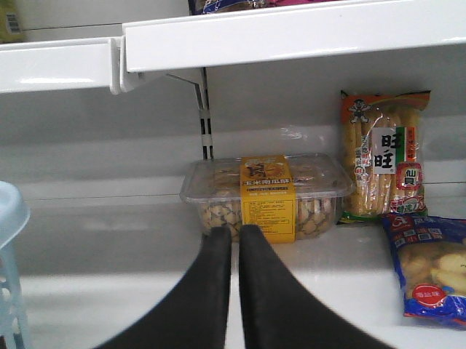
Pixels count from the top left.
**Question:** Is the yellow label small enough across to fit a 2 inches opening? (Y/N)
**Answer:** N

**Question:** Of the basket and the blue bag at [433, 265], which lies nearer to the camera?
**Answer:** the basket

**Question:** How far does the camera sit from the orange snack bag at [382, 153] in inches?
**Answer:** 21.4 inches

